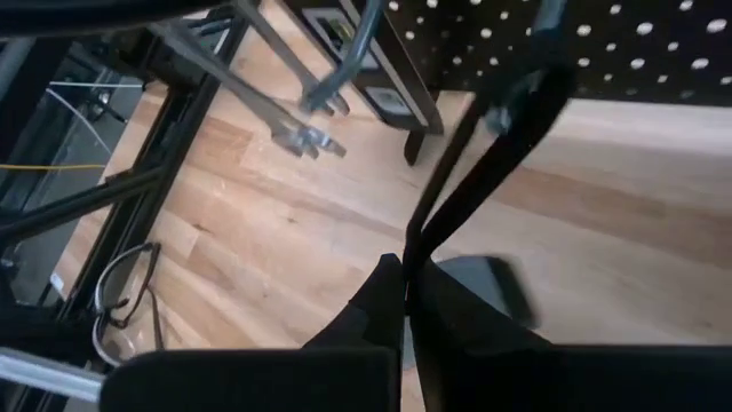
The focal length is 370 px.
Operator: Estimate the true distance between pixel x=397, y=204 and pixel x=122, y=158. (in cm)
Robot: The distance is about 48.6 cm.
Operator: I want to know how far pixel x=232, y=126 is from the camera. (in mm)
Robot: Its depth is about 455 mm.
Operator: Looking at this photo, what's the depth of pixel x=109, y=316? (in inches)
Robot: It's roughly 16.6 in from the lens.
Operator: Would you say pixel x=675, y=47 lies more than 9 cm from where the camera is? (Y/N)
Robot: Y.
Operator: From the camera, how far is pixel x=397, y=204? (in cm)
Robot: Approximately 31.2 cm.
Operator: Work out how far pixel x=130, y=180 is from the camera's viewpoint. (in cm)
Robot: Roughly 44.8 cm.
